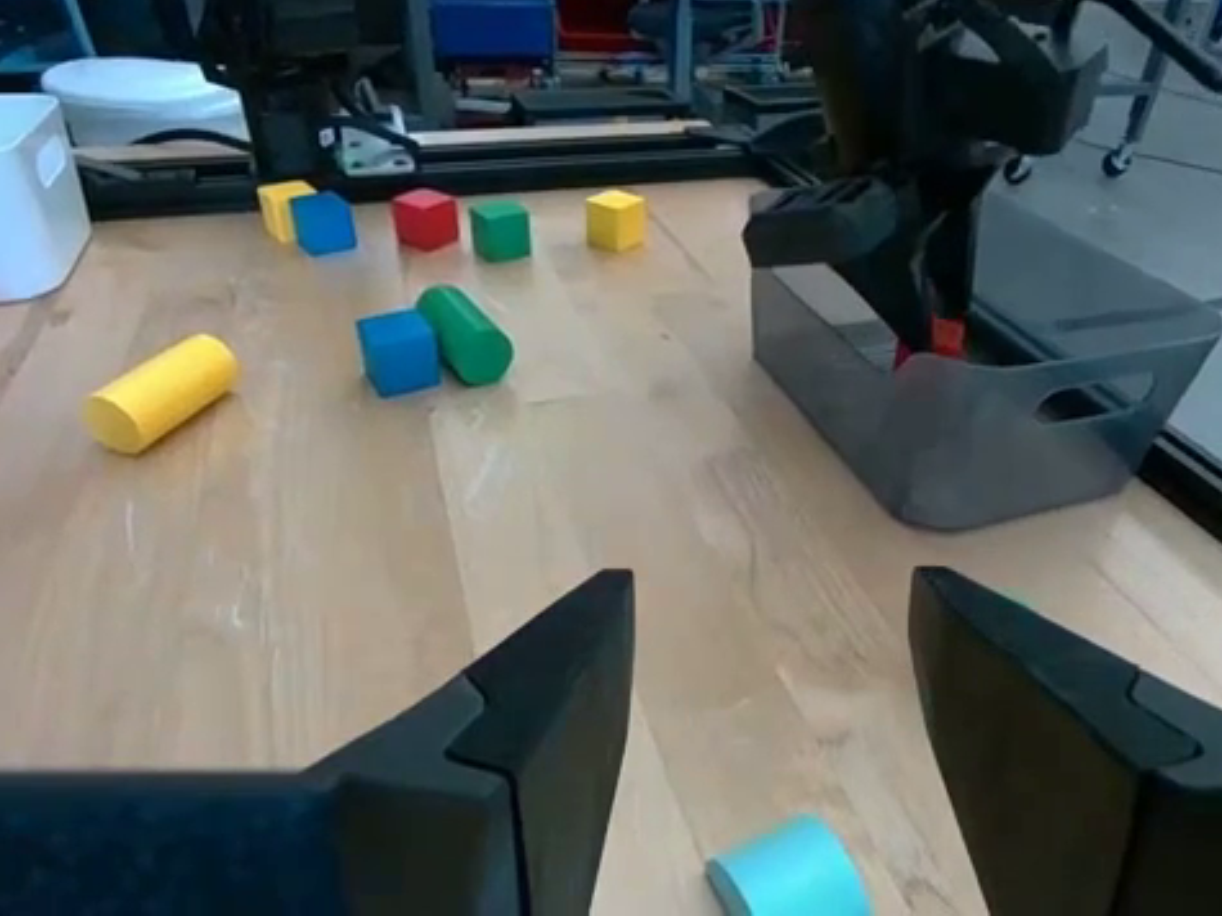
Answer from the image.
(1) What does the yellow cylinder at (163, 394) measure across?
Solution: 32 mm
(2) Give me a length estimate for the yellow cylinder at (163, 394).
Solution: 68 mm
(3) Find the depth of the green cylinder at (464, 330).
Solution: 408 mm
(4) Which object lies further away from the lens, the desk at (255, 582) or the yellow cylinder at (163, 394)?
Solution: the yellow cylinder
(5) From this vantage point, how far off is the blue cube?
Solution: 397 mm
